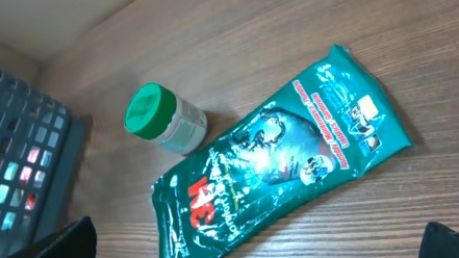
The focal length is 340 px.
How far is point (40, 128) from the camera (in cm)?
57.7
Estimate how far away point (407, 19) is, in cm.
33.5
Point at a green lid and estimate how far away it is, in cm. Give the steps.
Pixel: (151, 108)
Opposite edges: (138, 135), (162, 87)
Span in the image = √((162 - 138)² + (135 - 87)²) = 54 px
Physical span ≈ 6.1 cm
Distance from the camera = focal length · physical span / span in the image = 340 · 6.1 / 54 = 38.4 cm
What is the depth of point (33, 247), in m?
0.074
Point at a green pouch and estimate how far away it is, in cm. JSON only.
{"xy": [322, 131], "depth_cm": 32.1}
